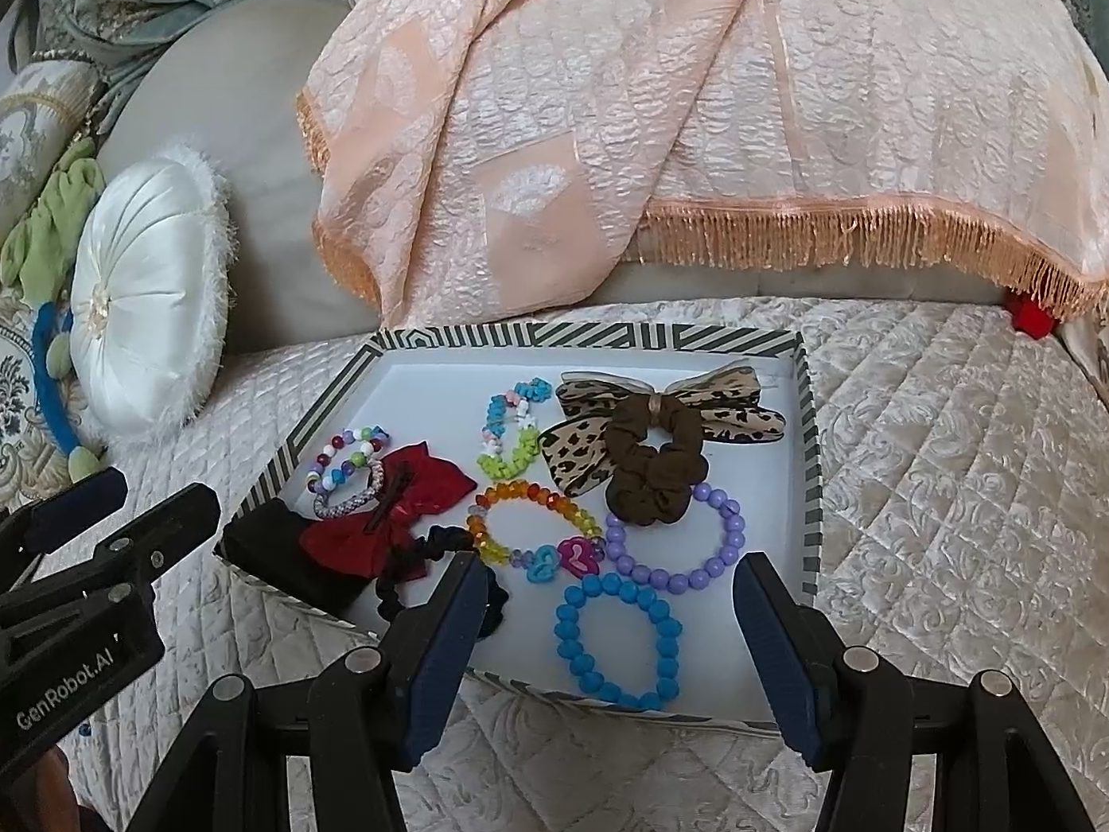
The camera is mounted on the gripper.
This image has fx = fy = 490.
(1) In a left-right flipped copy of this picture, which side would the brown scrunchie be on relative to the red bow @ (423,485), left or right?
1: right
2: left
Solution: 2
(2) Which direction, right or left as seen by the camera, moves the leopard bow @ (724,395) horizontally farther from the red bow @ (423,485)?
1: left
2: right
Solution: 2
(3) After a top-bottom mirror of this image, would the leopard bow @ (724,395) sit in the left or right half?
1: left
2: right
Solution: 2
